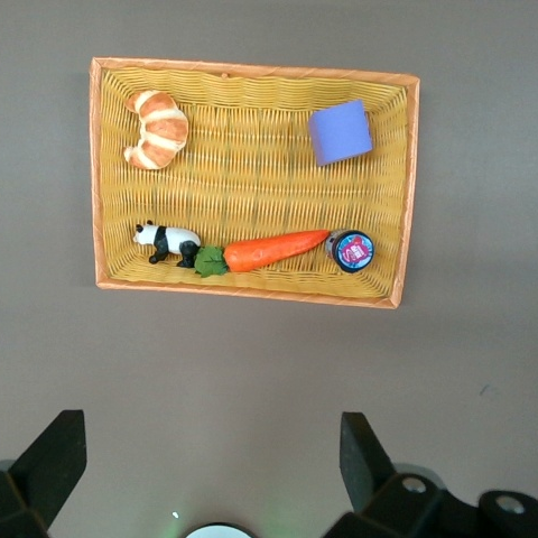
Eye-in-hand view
Do you think the wicker basket seen at (244,179) is narrow enough for the gripper fingers if they open to 0.1 m? (Y/N)
=> N
Which side of the image should the croissant move toward to become horizontally centred?
=> right
In the camera's frame, what displacement brings the croissant seen at (165,126) to where the wicker basket seen at (244,179) is? Give left/right, up/down and forward/back. In m, please. Positive means left and up and forward.
=> [-0.100, -0.056, +0.055]
